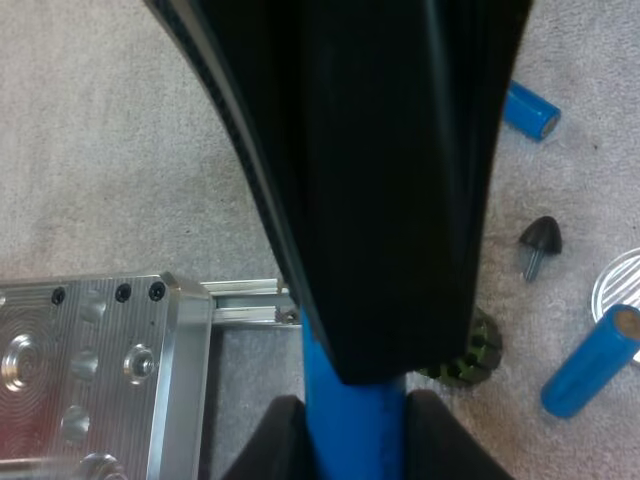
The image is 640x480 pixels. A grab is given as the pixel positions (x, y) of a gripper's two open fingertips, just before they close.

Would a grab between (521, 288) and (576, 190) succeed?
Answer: Yes

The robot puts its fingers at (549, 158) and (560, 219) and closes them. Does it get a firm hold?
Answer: No

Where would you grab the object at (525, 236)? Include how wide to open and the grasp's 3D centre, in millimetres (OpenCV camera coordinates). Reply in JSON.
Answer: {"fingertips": [[500, 254], [585, 226]], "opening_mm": 40, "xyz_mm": [100, -5, 292]}

